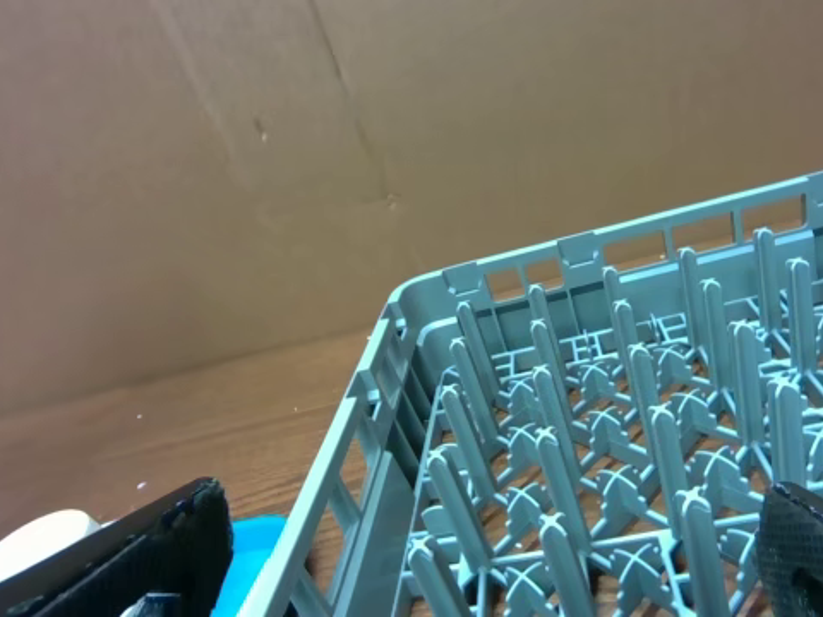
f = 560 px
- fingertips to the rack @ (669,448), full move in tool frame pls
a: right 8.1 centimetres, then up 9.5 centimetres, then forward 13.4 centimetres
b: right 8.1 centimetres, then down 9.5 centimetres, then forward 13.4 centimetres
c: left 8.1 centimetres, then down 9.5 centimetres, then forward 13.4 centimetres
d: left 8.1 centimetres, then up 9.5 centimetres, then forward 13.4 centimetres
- b: right 8.1 centimetres, then down 9.5 centimetres, then forward 13.4 centimetres
